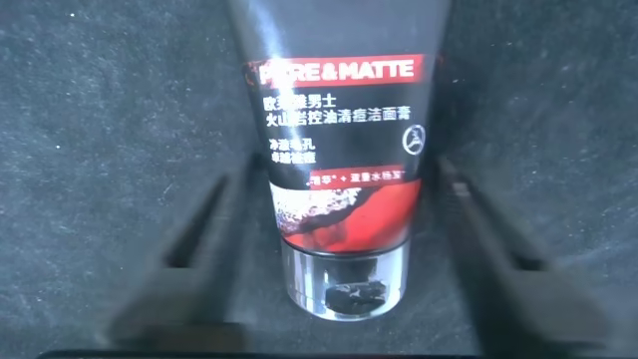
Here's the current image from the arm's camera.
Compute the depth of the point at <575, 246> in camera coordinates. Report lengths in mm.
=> 179 mm
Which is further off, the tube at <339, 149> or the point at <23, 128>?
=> the point at <23, 128>
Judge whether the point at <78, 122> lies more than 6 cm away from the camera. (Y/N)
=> Y
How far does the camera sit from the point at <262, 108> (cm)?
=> 9.3 cm
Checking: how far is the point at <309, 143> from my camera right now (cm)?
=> 9.2 cm
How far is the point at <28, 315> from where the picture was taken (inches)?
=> 6.5 in
